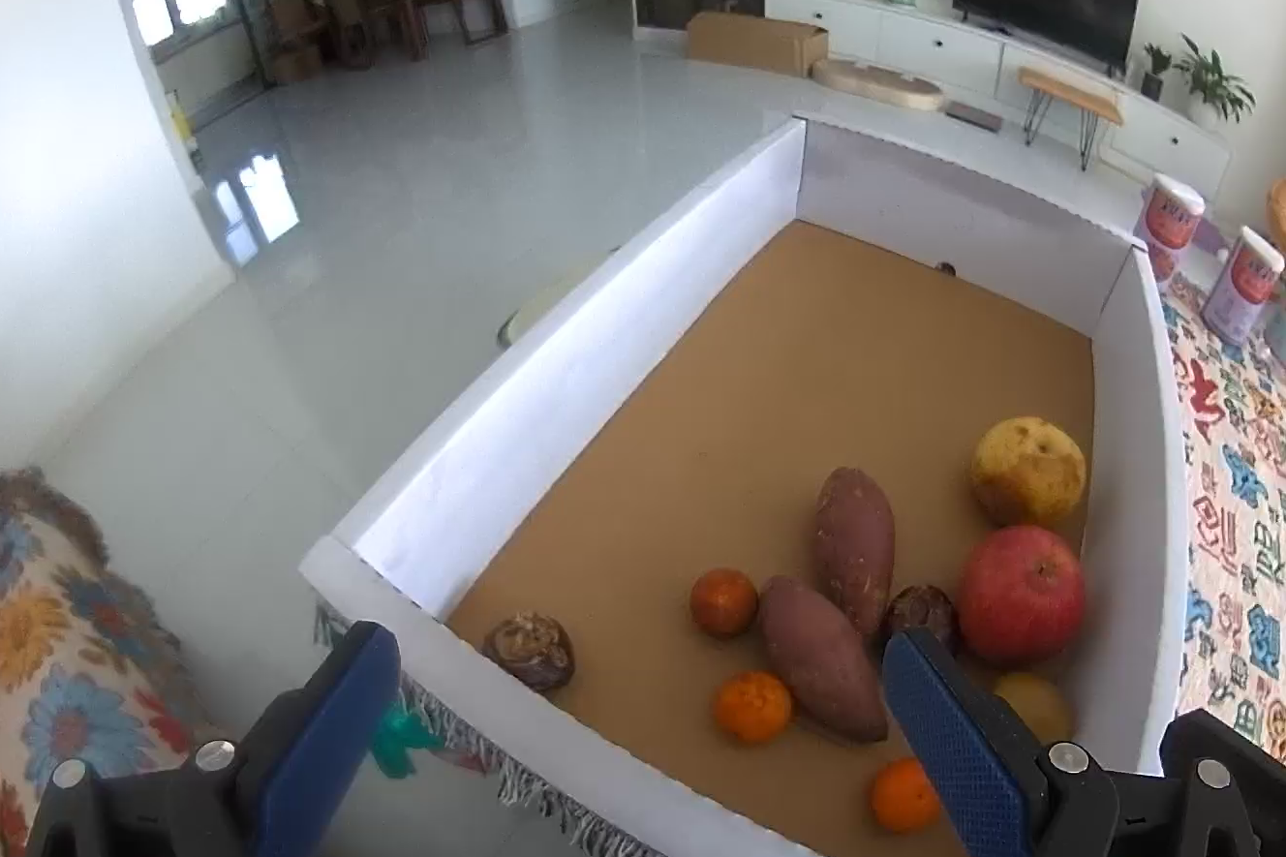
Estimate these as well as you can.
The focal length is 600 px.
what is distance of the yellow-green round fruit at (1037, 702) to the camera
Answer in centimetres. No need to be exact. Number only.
20
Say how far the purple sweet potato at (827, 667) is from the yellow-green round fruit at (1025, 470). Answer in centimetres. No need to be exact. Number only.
15
